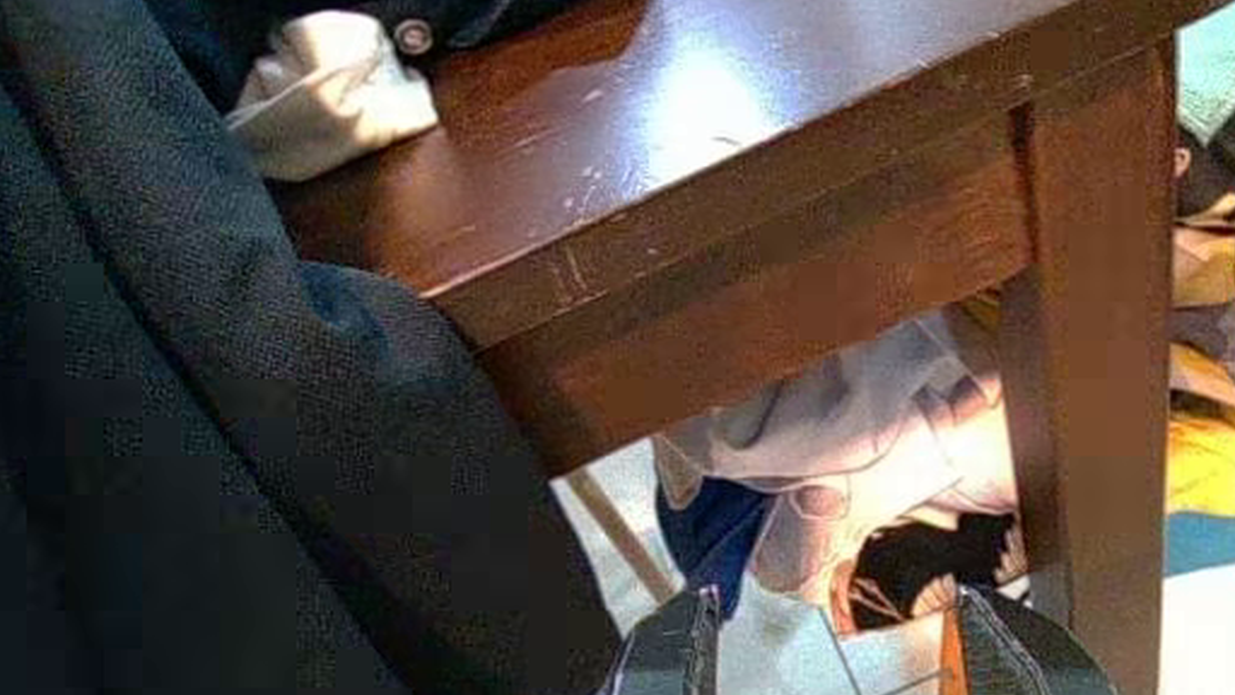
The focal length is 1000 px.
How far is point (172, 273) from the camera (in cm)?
19.6
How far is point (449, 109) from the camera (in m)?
0.29
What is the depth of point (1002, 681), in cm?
9.6
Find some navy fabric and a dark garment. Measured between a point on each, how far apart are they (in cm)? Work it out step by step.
Navy fabric: at (715, 532), depth ≈ 52.2 cm
Dark garment: at (295, 585), depth ≈ 20.2 cm
Difference in the image plane ≈ 7.2 cm
Depth difference = 52.2 - 20.2 = 32.0 cm
Total distance = √(difference in the image plane² + depth difference²) = √(7.2² + 32.0²) = 32.8 cm
